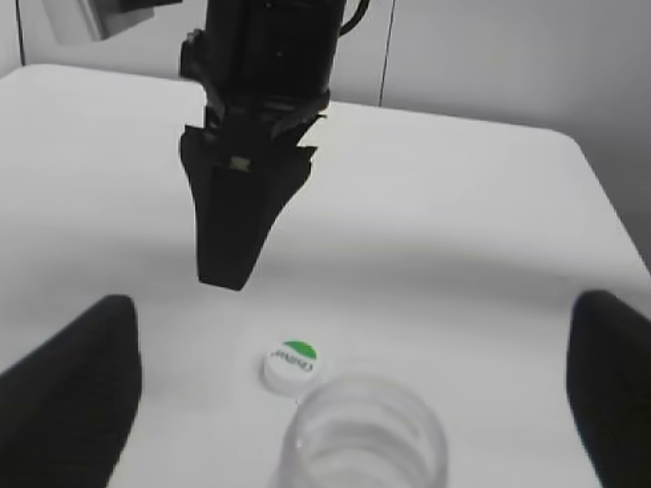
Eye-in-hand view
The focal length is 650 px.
the white cap near (294, 363) - width = 3.1 cm
